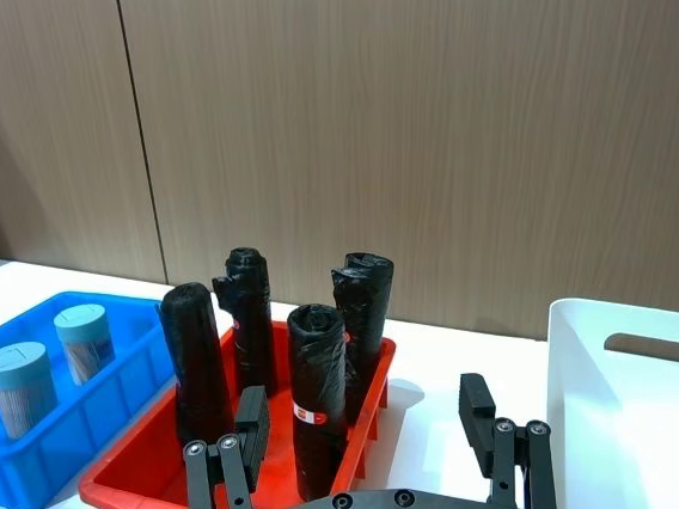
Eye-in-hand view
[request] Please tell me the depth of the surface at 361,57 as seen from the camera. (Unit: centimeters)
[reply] 54.5
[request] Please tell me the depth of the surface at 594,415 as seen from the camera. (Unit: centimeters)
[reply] 46.6
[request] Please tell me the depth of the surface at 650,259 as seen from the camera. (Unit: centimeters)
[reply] 51.9
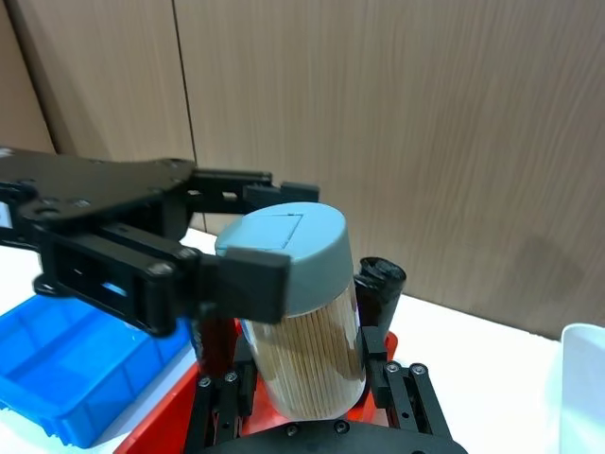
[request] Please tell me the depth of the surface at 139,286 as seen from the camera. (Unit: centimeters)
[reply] 9.6
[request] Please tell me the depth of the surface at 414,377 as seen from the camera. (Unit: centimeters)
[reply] 13.2
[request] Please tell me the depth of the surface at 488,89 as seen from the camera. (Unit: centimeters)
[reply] 40.3
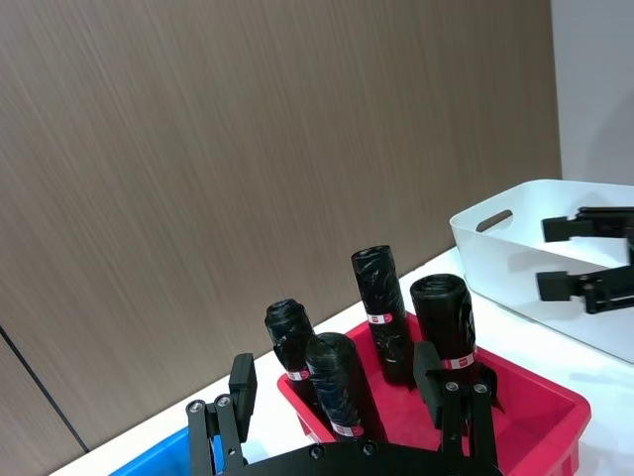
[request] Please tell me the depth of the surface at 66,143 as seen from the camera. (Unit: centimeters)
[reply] 44.4
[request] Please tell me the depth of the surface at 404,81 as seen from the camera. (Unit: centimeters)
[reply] 63.2
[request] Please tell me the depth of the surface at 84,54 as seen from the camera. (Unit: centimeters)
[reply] 43.6
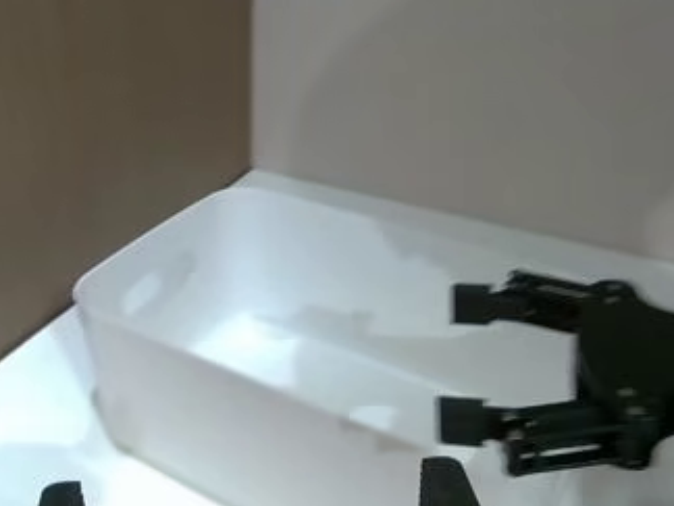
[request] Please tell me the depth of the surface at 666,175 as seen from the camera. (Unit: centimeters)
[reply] 74.7
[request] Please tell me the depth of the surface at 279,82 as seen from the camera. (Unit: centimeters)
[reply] 86.0
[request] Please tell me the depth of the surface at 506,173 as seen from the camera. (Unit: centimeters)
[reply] 80.4
